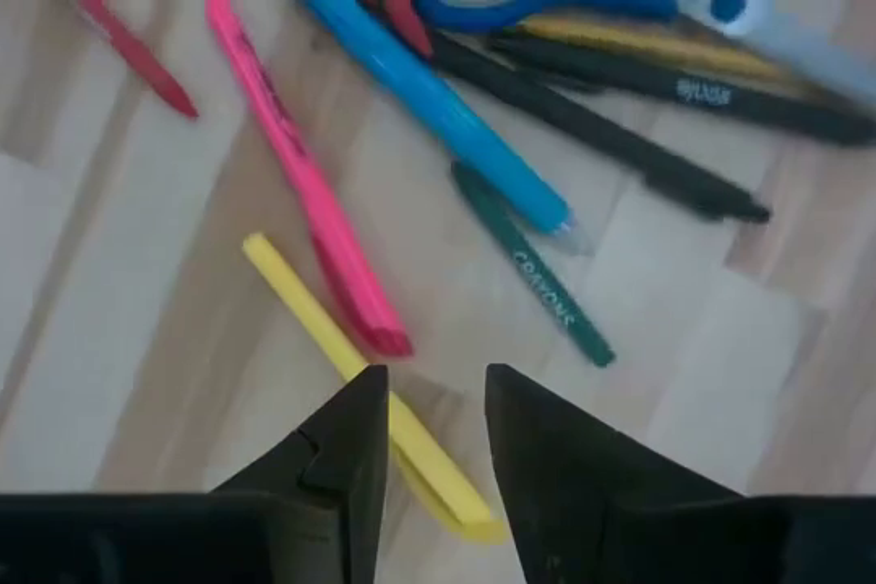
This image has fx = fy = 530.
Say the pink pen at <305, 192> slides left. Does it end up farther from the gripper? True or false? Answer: True
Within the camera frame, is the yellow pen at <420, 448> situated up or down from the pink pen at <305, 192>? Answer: Down
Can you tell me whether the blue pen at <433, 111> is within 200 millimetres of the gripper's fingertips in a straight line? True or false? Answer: True
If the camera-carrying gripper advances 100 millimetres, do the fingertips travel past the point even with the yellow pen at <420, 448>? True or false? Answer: True
